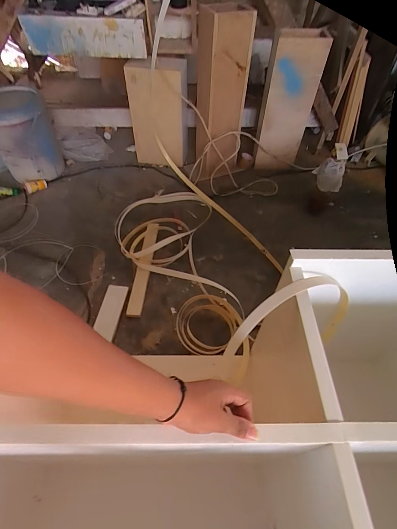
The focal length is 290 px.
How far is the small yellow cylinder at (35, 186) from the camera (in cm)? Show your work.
Edges: (24, 189), (46, 182)
Actual span ≈ 12.3 cm
Span in the image = √((46 - 24)² + (189 - 182)²) = 23 px
Depth = focal length · actual span / span in the image = 290 · 12.3 / 23 = 155.1 cm
